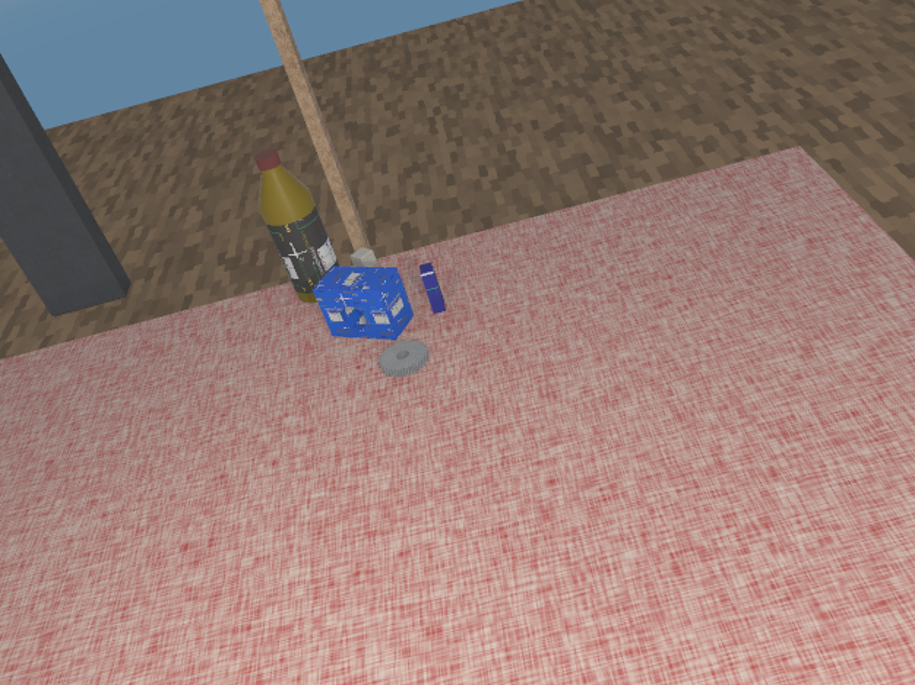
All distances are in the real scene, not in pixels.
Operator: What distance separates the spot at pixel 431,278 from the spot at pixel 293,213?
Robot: About 19cm
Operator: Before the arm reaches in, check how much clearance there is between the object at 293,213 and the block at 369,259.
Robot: About 2cm
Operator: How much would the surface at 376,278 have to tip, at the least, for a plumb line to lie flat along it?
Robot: About 89°
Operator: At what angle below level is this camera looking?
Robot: About 34°
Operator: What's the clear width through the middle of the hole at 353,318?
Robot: About 3cm
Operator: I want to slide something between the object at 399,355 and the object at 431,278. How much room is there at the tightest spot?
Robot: About 6cm
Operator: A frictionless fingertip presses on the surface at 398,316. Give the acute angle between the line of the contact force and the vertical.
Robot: About 90°
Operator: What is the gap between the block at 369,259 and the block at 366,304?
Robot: About 9cm
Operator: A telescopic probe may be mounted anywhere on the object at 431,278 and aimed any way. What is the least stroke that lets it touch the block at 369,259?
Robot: About 15cm
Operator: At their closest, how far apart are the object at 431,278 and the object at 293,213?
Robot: About 15cm
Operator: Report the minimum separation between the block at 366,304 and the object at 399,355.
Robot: About 2cm
